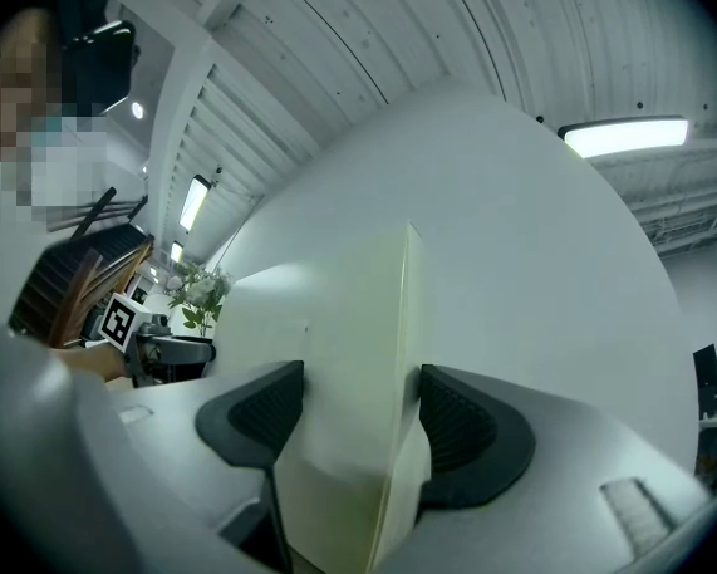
Query: What's the front-to-back distance from the surface at (386, 177) to the surface at (247, 129), relative to the camera? Tell me briefly.
Result: My estimate is 80.1 centimeters.
Query: If I'm looking through this camera, how far away is the surface at (204, 214)? Tell me briefly.
Result: 223.5 centimeters.
Query: Depth-wise, which is further back, the surface at (426, 397) or the surface at (305, 153)? Tell me briefly.
Result: Farther: the surface at (305, 153)
Query: In this picture, how far from the camera is the surface at (455, 295)? Tell me briefly.
Result: Approximately 18.4 centimeters.
